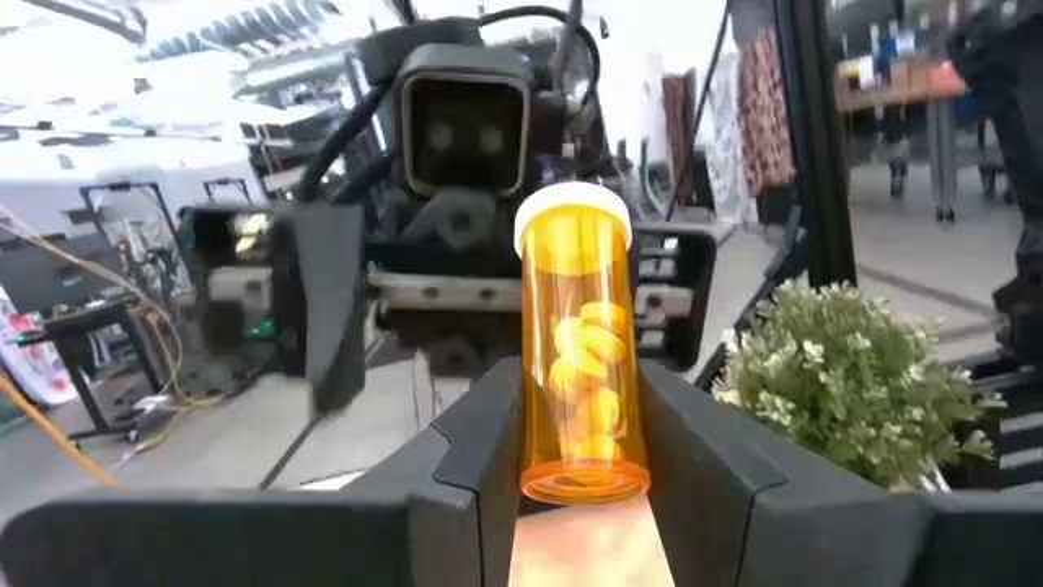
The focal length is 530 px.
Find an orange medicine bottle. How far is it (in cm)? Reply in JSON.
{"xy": [584, 455], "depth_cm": 8.5}
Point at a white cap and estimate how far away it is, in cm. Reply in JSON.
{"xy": [574, 193], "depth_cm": 11.2}
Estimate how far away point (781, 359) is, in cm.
38.2
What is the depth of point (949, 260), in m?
3.111
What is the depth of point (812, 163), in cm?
49.8
